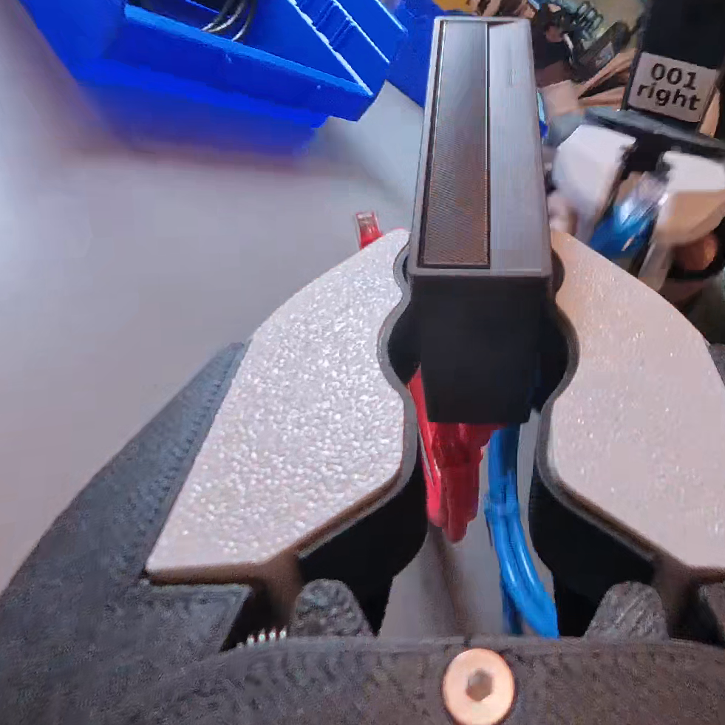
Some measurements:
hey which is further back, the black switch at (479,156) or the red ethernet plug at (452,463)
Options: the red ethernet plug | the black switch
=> the red ethernet plug
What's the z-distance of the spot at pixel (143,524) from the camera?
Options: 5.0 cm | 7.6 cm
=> 7.6 cm
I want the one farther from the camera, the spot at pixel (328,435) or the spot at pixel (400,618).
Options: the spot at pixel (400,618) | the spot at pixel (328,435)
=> the spot at pixel (400,618)
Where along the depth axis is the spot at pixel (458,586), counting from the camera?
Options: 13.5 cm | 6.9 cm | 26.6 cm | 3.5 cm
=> 26.6 cm
